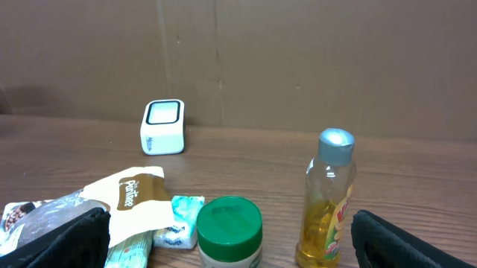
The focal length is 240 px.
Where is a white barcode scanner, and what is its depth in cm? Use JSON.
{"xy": [162, 125], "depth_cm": 51.3}
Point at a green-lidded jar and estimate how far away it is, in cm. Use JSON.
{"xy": [229, 218], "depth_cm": 23.4}
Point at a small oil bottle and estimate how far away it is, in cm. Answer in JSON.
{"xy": [332, 167], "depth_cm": 22.2}
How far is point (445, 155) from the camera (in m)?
0.491
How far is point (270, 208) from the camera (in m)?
0.368
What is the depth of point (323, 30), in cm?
51.0
